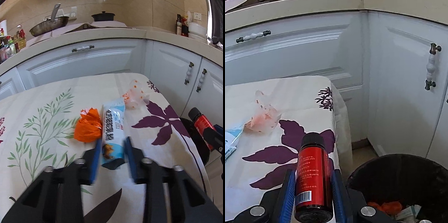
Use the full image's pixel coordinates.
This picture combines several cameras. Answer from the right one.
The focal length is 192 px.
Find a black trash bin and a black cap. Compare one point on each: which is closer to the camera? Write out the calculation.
Black trash bin: at (409, 176), depth ≈ 41.9 cm
Black cap: at (312, 139), depth ≈ 14.4 cm
Compare the depths: 14.4 < 41.9
Answer: black cap
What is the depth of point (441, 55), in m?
0.340
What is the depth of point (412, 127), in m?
0.539
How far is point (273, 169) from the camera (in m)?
0.198
